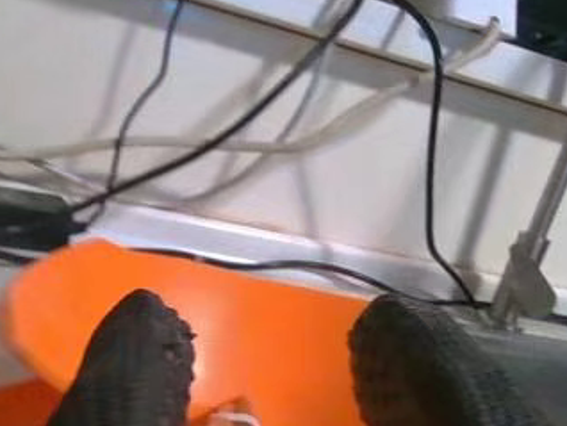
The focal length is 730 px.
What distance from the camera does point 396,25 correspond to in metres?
0.610

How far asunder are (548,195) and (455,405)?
63.3 cm

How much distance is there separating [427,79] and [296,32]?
125mm

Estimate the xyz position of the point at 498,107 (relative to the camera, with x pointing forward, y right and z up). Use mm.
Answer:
(697, 196, 94)

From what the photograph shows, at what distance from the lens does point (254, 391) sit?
33.5 centimetres

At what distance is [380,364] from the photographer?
0.092 m

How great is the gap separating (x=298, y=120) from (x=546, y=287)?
257mm

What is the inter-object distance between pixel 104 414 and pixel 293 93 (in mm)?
566

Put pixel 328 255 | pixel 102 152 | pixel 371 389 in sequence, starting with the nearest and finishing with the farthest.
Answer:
pixel 371 389
pixel 102 152
pixel 328 255

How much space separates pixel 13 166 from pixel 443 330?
517mm

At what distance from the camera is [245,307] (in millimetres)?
351

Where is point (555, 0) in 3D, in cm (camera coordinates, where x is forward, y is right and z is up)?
(78.1, 27.2, 21.2)

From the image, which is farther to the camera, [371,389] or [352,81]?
[352,81]

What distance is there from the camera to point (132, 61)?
0.569 meters

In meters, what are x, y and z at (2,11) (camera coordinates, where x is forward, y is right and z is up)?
(0.530, -0.210, 0.149)

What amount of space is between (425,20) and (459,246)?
0.786ft

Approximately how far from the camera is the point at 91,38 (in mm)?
556

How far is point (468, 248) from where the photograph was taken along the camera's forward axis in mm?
730

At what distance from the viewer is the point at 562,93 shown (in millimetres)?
683

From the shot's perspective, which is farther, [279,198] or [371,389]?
[279,198]

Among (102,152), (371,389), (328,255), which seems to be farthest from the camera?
(328,255)

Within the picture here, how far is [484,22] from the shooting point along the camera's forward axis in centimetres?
61.1

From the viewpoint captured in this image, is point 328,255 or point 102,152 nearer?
point 102,152
